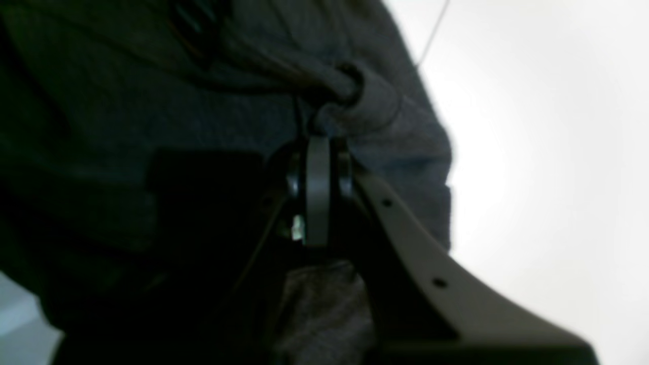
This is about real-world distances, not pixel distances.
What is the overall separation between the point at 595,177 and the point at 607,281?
8.7cm

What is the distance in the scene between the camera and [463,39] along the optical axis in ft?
0.406

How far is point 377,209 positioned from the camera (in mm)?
77

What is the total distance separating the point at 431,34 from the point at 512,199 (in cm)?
10.1

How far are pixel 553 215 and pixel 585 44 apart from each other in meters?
0.094

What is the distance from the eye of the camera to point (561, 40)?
136 millimetres

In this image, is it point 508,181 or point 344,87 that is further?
point 508,181

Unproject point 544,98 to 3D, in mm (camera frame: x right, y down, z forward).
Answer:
(113, -44, 142)

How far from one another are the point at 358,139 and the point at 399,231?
0.190 feet

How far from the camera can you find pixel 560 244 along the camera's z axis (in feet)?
0.567

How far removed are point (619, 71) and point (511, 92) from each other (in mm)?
73

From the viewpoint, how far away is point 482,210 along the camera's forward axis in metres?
0.151

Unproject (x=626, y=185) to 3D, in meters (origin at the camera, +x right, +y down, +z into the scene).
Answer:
(0.192, 0.002, 0.174)

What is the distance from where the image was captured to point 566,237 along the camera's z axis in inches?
6.79

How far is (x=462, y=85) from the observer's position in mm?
129

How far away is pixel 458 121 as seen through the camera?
0.133 meters

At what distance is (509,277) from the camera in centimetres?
16.9

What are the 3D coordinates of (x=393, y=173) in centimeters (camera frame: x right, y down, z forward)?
(3.1, -0.4, 12.7)

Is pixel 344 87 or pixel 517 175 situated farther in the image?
pixel 517 175

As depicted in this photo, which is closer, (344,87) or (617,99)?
(344,87)
